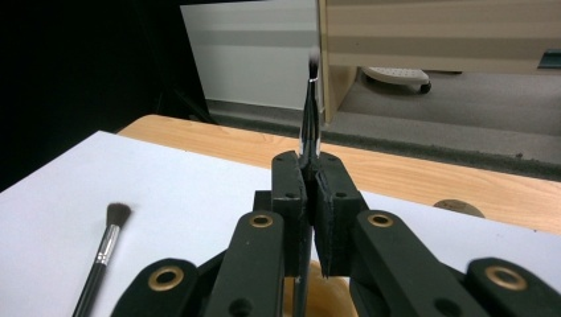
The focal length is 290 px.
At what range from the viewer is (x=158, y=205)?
1.098ft

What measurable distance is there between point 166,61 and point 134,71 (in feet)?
0.504

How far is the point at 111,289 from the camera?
0.841 ft

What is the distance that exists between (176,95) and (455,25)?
50.14 inches

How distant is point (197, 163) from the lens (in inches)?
15.36

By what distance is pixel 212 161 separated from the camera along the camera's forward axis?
387mm

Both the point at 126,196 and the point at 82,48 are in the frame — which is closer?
the point at 126,196

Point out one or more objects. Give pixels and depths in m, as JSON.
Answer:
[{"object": "thin dark brush", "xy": [311, 105], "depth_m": 0.091}]

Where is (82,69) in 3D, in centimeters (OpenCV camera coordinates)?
(-79.9, -36.2, 115.7)

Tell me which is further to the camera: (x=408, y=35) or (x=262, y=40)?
(x=262, y=40)

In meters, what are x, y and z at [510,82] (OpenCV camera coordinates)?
(1.333, -0.439, 1.650)

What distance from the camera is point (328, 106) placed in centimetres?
149.1

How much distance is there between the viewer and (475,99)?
1549mm

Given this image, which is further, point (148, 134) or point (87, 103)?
point (87, 103)

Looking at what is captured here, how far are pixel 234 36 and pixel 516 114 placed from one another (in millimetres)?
1441

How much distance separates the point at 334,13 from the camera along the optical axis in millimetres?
1213

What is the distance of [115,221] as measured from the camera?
1.005 ft

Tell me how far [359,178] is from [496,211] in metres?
0.141
